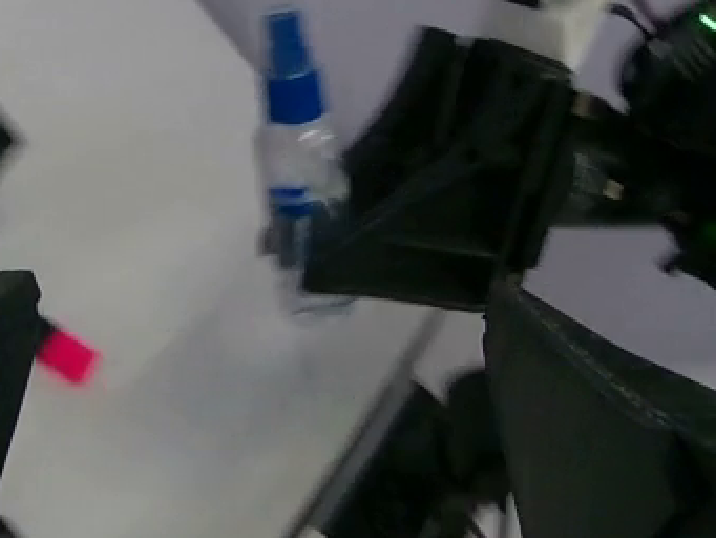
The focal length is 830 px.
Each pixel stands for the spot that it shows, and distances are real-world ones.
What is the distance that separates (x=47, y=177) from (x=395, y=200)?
1.215 ft

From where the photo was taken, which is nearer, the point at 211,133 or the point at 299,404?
the point at 299,404

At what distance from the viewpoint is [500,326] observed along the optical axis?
0.454 ft

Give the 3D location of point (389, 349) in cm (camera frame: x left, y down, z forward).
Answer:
(-2.7, 7.3, 77.4)

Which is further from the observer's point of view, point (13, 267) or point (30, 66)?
point (30, 66)

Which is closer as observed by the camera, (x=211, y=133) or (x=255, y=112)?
(x=211, y=133)

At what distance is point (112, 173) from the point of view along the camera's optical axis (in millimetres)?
634

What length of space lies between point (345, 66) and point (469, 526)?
45.3 centimetres

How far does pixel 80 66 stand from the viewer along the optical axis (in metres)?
0.669

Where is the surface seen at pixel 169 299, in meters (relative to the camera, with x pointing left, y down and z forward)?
(0.142, 0.023, 0.613)

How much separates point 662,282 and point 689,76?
53.7 centimetres

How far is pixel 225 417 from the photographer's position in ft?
1.957

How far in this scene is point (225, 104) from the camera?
786 mm

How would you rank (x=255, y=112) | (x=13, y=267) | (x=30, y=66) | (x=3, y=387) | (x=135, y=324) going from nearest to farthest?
(x=3, y=387), (x=13, y=267), (x=135, y=324), (x=30, y=66), (x=255, y=112)

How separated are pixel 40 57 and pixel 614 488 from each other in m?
0.648

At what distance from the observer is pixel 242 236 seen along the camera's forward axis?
0.707 m

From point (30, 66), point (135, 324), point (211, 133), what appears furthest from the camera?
point (211, 133)

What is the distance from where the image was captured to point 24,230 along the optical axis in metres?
0.550

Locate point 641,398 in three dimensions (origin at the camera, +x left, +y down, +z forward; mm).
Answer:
(-30, 14, 93)

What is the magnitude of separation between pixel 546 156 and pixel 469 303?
66mm

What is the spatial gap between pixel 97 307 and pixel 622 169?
362 mm

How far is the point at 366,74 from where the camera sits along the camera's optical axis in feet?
2.744

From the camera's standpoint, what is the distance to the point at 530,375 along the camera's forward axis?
0.122 m
